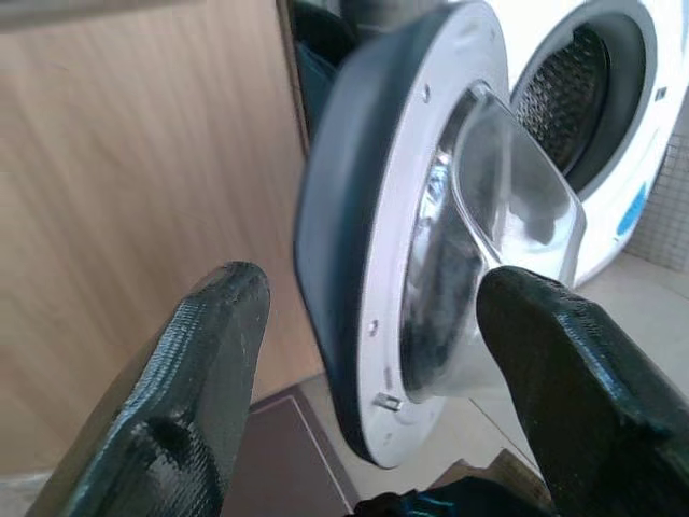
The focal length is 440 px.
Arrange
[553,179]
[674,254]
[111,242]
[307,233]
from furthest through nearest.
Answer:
1. [674,254]
2. [111,242]
3. [553,179]
4. [307,233]

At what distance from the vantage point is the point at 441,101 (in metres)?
0.324

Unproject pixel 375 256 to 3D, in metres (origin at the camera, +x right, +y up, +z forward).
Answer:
(0.016, 0.001, 0.281)

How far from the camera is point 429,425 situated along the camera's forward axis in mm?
440

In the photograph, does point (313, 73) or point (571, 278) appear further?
point (313, 73)

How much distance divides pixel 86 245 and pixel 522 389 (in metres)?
0.588

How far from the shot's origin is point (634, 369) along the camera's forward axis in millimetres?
61

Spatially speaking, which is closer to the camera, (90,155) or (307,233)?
(307,233)

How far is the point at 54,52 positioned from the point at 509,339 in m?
0.542

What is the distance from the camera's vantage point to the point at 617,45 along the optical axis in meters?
0.704

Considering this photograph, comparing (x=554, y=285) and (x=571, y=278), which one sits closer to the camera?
(x=554, y=285)

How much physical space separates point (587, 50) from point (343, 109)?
2.091ft

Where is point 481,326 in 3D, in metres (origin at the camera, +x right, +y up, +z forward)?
(0.032, -0.017, 0.107)

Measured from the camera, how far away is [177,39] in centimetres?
49.1

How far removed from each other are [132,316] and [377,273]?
46.7cm

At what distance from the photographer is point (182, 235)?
0.596m

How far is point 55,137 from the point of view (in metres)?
0.476

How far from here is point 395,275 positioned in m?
0.311

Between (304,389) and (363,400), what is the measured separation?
604 mm

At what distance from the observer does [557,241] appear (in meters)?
0.480

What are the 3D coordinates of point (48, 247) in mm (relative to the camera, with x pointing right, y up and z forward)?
(-367, 13, 522)

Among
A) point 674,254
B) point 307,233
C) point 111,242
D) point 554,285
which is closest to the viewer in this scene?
point 554,285

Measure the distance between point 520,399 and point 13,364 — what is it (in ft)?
2.234
